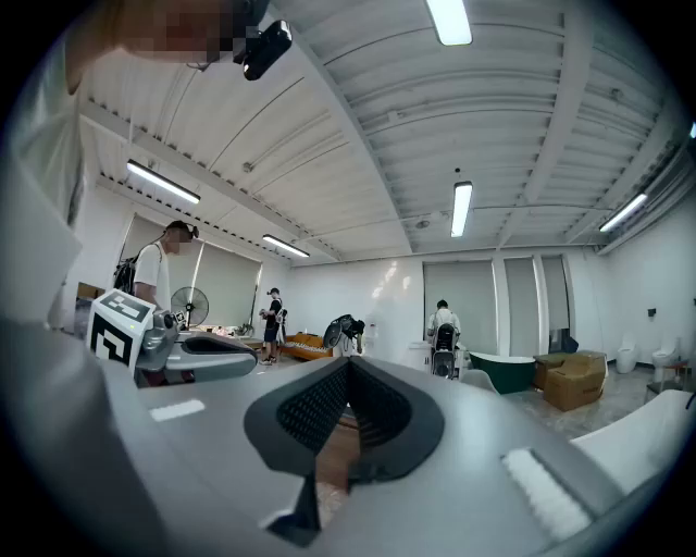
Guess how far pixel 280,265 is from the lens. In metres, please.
4.977 metres
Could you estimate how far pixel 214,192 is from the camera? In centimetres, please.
180.0 centimetres
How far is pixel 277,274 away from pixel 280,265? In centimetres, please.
29.2 centimetres
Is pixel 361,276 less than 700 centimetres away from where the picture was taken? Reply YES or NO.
YES
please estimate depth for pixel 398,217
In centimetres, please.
216.6 centimetres
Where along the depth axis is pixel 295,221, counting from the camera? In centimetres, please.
288.4 centimetres
